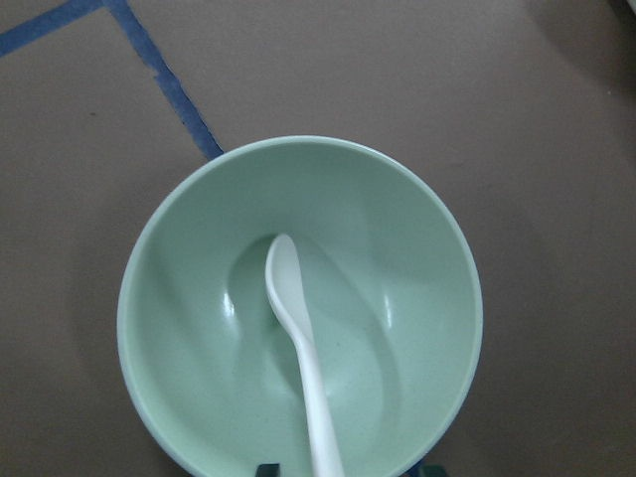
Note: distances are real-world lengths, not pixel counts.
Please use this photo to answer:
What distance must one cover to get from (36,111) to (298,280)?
0.143m

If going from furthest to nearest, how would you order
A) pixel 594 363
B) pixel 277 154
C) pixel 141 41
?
pixel 594 363 > pixel 141 41 > pixel 277 154

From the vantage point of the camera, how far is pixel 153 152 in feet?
0.715

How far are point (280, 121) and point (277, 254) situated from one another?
68 millimetres

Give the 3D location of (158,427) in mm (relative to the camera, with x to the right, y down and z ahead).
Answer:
(-53, 62, 154)

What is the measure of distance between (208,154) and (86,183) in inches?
2.21

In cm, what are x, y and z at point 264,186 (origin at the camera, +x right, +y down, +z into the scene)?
(-2.2, -2.3, 19.1)

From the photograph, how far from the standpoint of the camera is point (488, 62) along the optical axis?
252 mm

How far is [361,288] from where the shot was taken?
0.712ft

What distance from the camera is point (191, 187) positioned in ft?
0.550

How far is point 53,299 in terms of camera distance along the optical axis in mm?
204

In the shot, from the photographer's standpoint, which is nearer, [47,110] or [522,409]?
[47,110]

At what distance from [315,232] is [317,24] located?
11.0 cm

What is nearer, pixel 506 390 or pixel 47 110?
pixel 47 110

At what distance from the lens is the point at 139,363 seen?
16.0cm

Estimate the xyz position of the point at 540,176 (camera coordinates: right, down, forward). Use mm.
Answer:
(120, -35, 251)

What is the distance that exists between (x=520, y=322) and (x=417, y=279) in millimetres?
77

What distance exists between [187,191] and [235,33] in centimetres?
10.6

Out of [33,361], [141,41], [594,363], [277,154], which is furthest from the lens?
[594,363]

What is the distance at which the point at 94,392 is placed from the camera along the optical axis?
0.669 ft

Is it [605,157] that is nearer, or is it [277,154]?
[277,154]

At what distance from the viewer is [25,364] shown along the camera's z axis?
0.656 feet

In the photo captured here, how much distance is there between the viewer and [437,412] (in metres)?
0.174
